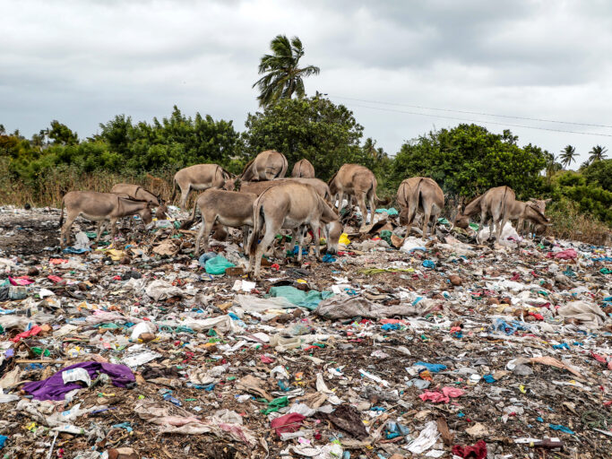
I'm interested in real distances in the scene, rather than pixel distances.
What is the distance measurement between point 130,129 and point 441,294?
18925 millimetres

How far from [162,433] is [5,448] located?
1122 millimetres

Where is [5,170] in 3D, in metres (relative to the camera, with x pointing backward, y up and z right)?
(-18.65, 2.46, -12.59)

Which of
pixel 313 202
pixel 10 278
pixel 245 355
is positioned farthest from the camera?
pixel 313 202

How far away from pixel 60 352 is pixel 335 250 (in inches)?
260

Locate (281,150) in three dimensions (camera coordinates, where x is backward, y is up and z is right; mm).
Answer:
(-20540, 3603, -1107)

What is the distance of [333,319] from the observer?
6768 mm

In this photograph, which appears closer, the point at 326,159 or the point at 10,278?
the point at 10,278

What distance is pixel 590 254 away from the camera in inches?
540

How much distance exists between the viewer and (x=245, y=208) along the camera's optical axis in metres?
9.54

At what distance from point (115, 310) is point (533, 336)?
606cm

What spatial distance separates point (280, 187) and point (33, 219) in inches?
342

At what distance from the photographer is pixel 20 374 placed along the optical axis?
14.3 feet

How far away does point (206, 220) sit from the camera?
9.57 meters

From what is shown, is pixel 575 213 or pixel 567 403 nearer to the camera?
pixel 567 403

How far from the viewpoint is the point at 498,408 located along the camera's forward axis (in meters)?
4.40

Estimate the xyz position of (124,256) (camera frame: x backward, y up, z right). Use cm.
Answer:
(-982, -60, -399)

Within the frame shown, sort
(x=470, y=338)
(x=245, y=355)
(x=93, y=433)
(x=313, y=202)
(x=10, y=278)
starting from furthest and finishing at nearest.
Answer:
(x=313, y=202) > (x=10, y=278) > (x=470, y=338) > (x=245, y=355) > (x=93, y=433)

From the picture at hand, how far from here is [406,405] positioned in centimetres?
441

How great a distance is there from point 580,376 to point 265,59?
29.9 meters

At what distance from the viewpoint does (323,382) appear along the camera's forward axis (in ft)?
15.4

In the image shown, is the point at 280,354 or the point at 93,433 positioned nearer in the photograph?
the point at 93,433

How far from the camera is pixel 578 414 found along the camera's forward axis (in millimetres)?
4365
